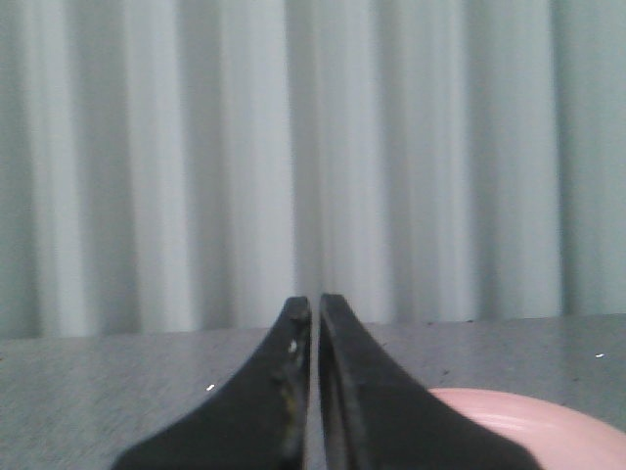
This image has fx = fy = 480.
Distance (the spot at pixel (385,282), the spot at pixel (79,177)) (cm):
47
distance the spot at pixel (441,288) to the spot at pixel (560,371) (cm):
22
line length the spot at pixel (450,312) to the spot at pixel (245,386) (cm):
73
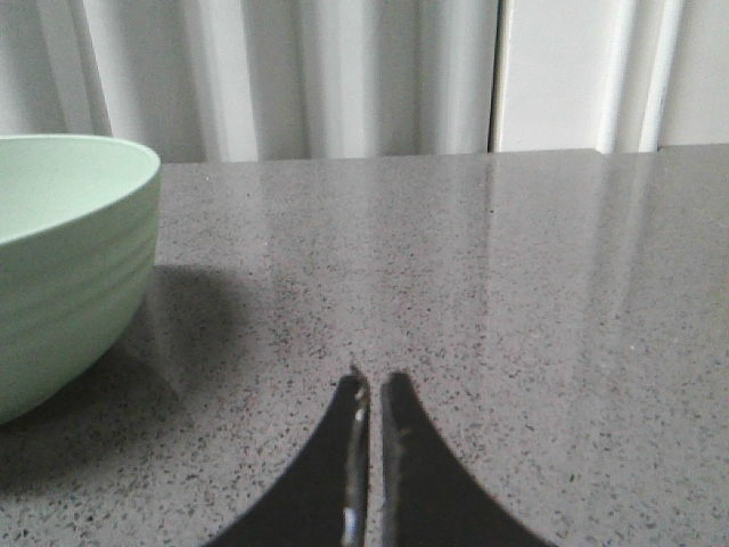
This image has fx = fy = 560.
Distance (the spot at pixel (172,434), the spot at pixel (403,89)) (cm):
50
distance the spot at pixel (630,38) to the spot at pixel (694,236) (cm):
28
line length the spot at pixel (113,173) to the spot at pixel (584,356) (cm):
26
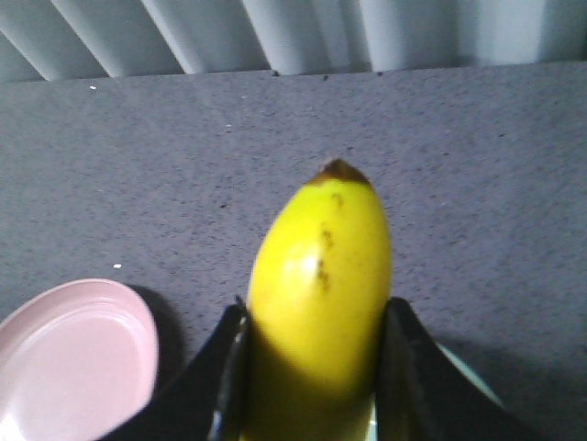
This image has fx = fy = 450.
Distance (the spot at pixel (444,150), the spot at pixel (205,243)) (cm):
24
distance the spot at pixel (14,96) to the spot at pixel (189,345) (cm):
60
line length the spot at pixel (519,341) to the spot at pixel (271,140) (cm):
30
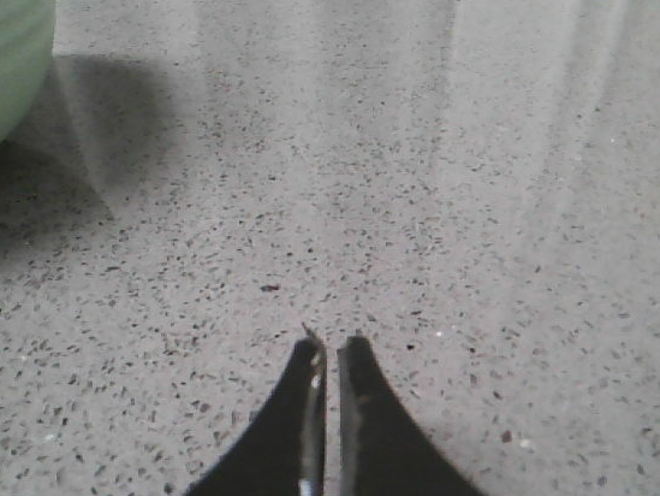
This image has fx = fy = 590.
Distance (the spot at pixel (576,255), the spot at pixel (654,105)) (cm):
14
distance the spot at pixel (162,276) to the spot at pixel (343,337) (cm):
7
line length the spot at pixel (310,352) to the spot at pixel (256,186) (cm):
14
